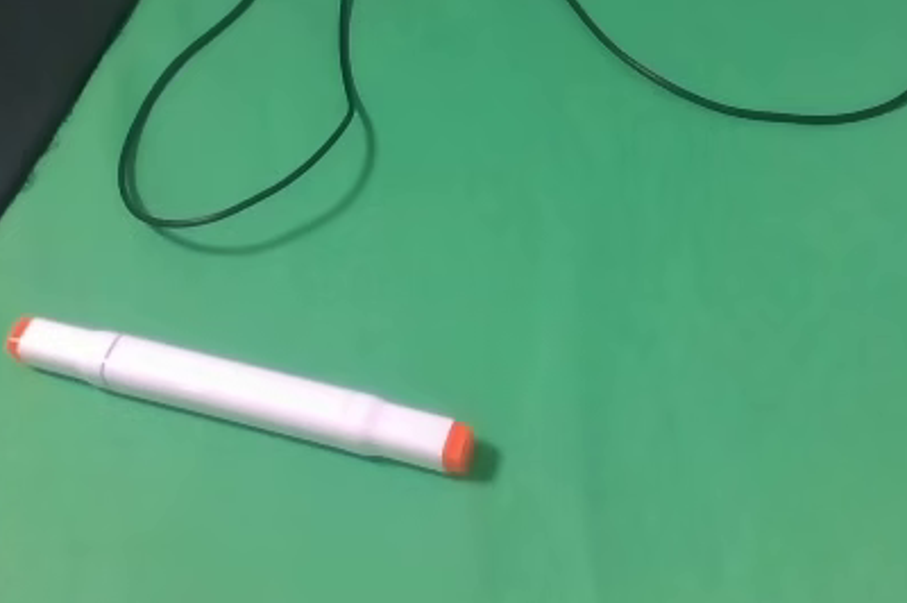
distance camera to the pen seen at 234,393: 41 cm.
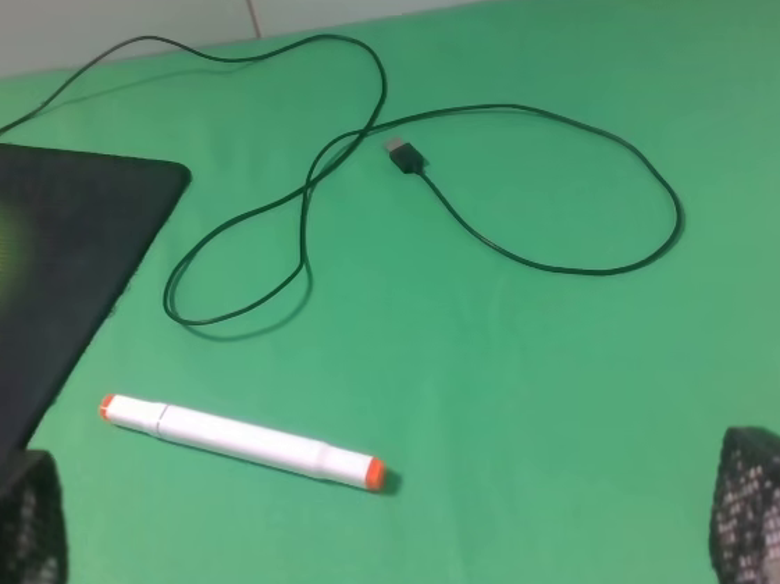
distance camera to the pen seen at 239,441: 41 cm.
